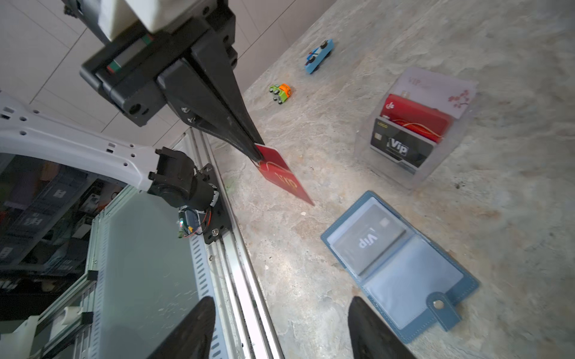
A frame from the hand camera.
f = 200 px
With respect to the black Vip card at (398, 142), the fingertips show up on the left side of the frame.
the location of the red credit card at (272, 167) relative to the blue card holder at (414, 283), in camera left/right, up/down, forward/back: 7 inches left, 5 inches up and 3 inches back
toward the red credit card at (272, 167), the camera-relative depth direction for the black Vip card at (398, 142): closer
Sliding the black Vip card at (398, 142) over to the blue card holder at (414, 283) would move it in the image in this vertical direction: down.
